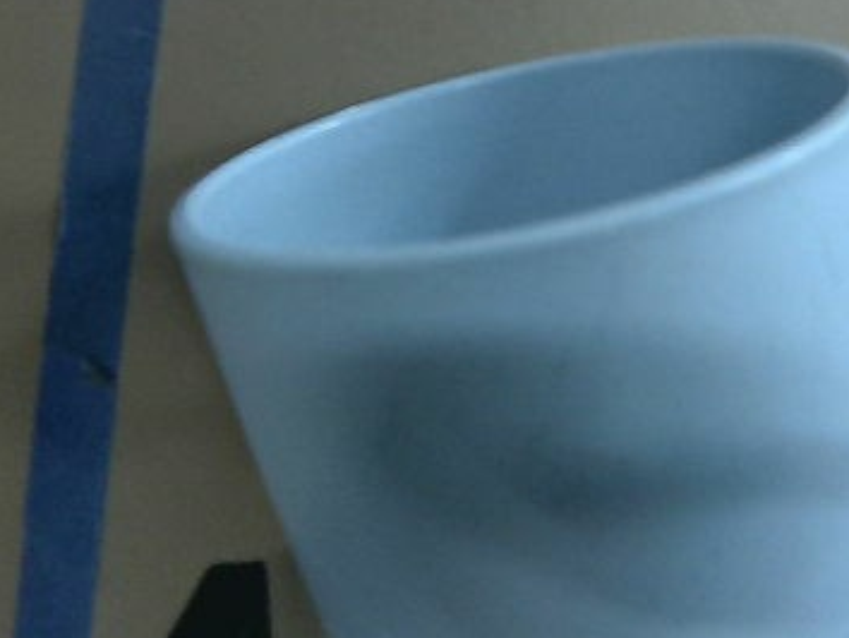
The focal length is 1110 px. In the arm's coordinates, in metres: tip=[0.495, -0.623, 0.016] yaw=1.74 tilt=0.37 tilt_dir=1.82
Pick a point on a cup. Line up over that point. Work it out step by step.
Cup: at (586, 416)
Spot straight below the gripper: (602, 586)
Offset right in the image ≈ -0.013 m
Offset up in the image ≈ 0.033 m
Image right, in the arm's axes = (cos(yaw), sin(yaw)) = (cos(1.74), sin(1.74)) = (-0.168, 0.986)
Image up, in the arm's axes = (-sin(yaw), cos(yaw)) = (-0.986, -0.168)
Move = offset right × image right + offset up × image up = -0.013 × (-0.168, 0.986) + 0.033 × (-0.986, -0.168) = (-0.030, -0.018) m
Goal = tip + move = (0.495, -0.623) + (-0.030, -0.018) = (0.465, -0.641) m
Length of the move = √((-0.030)² + (-0.018)²) = 0.035 m
Lined up before moving (within 0.02 m)? 0.035 ≥ 0.02, so no
